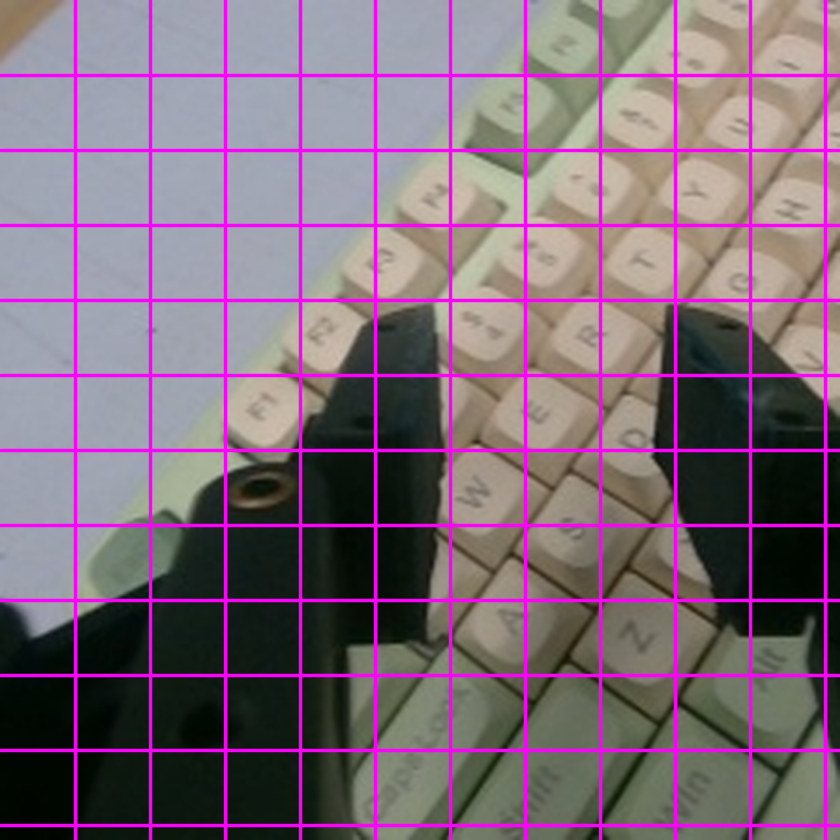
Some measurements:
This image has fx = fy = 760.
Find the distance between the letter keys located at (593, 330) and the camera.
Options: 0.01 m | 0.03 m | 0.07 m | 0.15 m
0.15 m
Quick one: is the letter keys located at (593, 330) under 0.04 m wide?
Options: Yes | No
Yes
